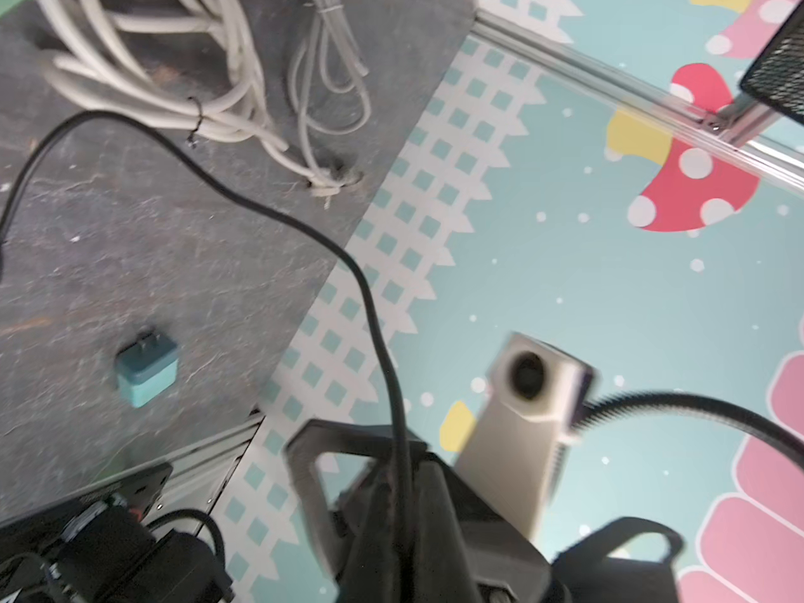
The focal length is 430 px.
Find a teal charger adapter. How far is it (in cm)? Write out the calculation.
Pixel: (146, 362)
Edge pixels: (129, 346), (164, 389)
Apparent size = sqrt((164 - 129)^2 + (389 - 346)^2) = 55 px
Actual size ≈ 4.7 cm
Depth = focal length * actual size / apparent size = 430 * 4.7 / 55 = 36.7 cm
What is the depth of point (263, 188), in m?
0.41
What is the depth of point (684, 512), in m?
0.58
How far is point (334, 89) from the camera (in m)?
0.37
